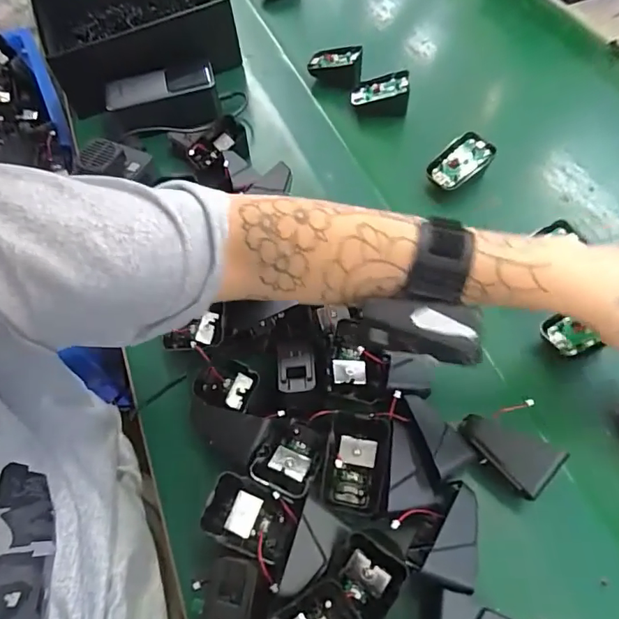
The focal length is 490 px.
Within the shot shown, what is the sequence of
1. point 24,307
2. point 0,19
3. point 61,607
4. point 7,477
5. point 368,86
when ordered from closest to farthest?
point 24,307 → point 7,477 → point 61,607 → point 368,86 → point 0,19

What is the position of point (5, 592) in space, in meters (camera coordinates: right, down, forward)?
(-0.148, 0.137, 0.233)

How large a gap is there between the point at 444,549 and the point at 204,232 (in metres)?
0.250

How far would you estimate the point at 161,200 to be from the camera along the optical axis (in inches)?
10.38

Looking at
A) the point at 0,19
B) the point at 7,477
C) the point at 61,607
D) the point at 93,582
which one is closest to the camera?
the point at 7,477

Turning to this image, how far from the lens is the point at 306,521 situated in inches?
13.12

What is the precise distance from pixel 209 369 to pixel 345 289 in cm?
16.6

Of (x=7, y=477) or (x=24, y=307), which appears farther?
(x=7, y=477)

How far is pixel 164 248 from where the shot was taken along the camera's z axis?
259 mm

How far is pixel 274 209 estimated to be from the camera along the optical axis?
301 millimetres

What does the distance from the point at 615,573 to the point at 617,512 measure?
0.141ft

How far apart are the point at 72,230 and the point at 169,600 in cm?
32.9

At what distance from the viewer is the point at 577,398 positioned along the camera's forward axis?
0.419m

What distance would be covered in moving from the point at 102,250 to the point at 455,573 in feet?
0.952

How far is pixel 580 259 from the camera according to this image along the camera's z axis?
0.301 m

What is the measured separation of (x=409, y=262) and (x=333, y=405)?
0.136m

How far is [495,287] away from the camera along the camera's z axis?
0.300 m

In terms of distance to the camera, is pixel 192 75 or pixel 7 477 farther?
pixel 192 75

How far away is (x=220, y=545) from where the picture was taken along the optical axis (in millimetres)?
333

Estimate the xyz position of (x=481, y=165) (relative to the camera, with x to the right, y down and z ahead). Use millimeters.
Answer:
(182, -153, 524)

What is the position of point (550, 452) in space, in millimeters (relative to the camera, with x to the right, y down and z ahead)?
(167, 99, 346)

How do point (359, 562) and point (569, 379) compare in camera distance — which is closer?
point (359, 562)

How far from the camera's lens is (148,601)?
38.9cm
